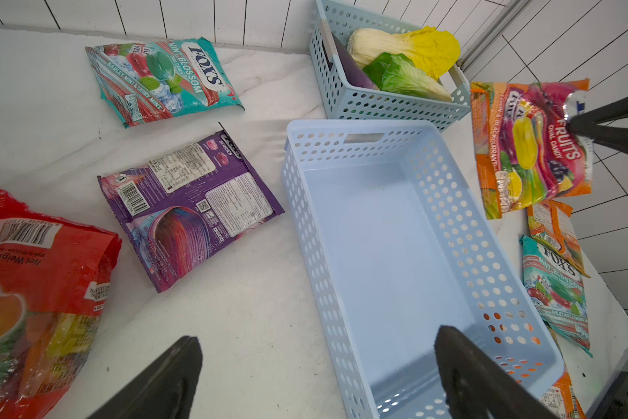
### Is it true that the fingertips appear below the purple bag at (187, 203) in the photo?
Yes.

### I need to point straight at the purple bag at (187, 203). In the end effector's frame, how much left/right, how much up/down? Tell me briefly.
Go 12.8 cm to the left and 2.1 cm down.

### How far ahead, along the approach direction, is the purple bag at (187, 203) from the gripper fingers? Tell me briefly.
It's 17.0 cm.

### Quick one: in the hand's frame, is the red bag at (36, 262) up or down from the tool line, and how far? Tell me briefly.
You'd move 2.5 cm down.

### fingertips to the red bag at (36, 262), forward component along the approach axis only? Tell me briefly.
Still 7.9 cm.

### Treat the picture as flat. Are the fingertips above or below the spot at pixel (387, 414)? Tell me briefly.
The fingertips appear above the spot at pixel (387, 414) in the picture.

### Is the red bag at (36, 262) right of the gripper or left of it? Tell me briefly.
Pretty sure it's left.

